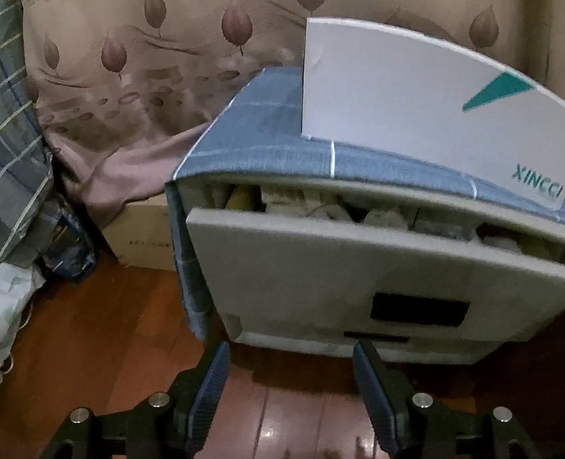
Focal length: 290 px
Between the floor near (286, 416) and the surface at (271, 163), the distance is 46.0 cm.
The distance between the camera and the floor near (286, 416) comes out to 44.7 cm.
Of the surface at (210, 264) and the surface at (143, 208), the shallower in depth is the surface at (210, 264).
In the real scene, the surface at (264, 122) and the surface at (59, 157) are separated by 64.0 cm, point to point.
The picture puts the surface at (499, 136) at a depth of 17.7 cm.
The estimated depth of the surface at (59, 157) from the camera is 56.2 cm.
Looking through the camera, the surface at (271, 163) is about 21.1 cm away.
From the viewpoint of this photo, the surface at (94, 118) is 52.1 cm away.
